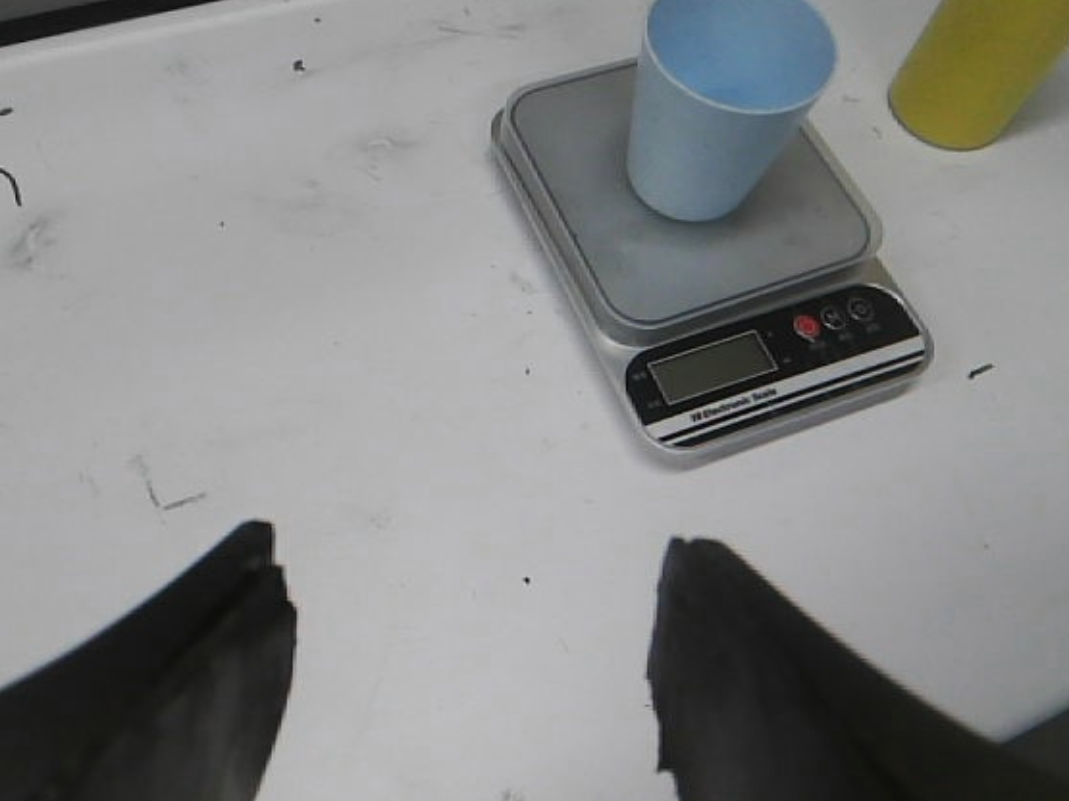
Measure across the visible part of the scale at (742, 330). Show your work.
True size ≈ 14.7 cm
Opposite edges: (575, 308), (843, 173)
Size in the image = sqrt((843 - 575)^2 + (308 - 173)^2) = 300 px
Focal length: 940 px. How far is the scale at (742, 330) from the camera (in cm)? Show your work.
Depth = focal length * true size / size in the image = 940 * 14.7 / 300 = 46.1 cm
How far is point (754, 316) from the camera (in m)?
0.42
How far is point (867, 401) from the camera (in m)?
0.43
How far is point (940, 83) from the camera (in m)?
0.49
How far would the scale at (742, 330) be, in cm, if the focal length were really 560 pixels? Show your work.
Depth = focal length * true size / size in the image = 560 * 14.7 / 300 = 27.4 cm
